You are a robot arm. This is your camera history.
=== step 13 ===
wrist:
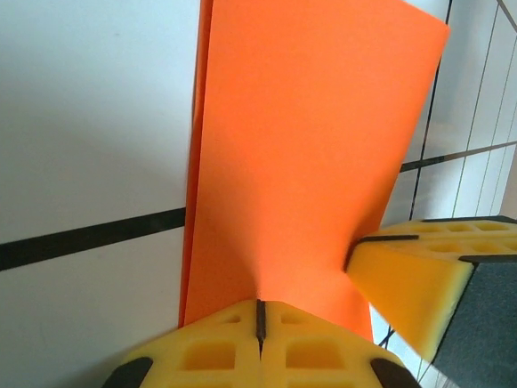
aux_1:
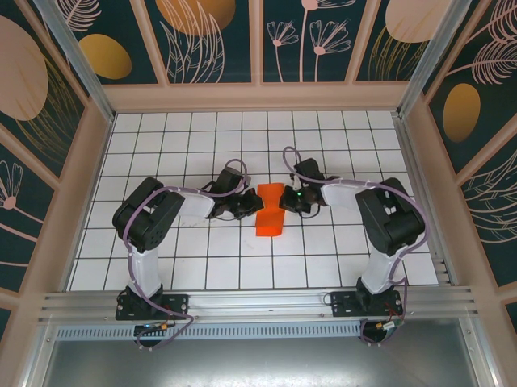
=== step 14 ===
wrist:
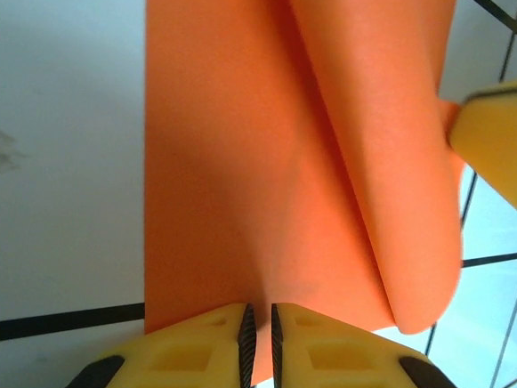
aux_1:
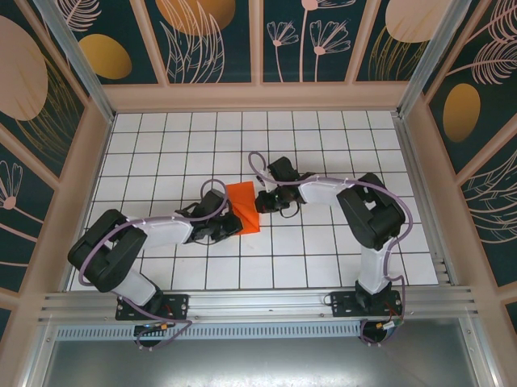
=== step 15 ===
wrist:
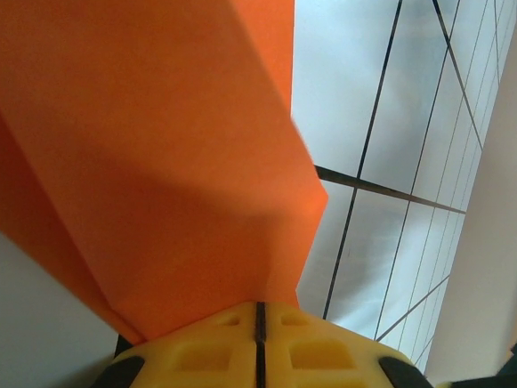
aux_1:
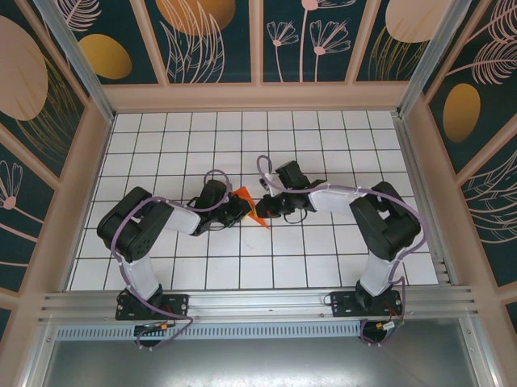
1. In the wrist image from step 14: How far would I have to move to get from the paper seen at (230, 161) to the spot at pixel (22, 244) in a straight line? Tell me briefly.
About 42 mm, straight-line.
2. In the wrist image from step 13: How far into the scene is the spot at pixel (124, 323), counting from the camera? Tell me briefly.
Approximately 60 mm.
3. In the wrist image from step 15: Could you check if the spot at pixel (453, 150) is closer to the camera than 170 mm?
no
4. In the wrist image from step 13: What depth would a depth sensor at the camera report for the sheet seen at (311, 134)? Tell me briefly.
Close to 87 mm.
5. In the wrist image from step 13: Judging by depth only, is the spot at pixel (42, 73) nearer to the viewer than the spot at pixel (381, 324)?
yes
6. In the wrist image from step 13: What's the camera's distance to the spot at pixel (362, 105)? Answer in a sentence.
It's roughly 102 mm from the lens.
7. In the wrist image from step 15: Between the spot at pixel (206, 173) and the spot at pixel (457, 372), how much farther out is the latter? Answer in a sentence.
I'd say 521 mm.
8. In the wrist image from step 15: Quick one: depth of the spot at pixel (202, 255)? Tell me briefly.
Roughly 76 mm from the viewpoint.
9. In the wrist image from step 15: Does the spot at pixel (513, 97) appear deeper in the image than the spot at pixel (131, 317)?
yes
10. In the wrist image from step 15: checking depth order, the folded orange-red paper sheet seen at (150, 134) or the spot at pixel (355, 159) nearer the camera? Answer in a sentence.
It looks like the folded orange-red paper sheet seen at (150, 134) is nearer.
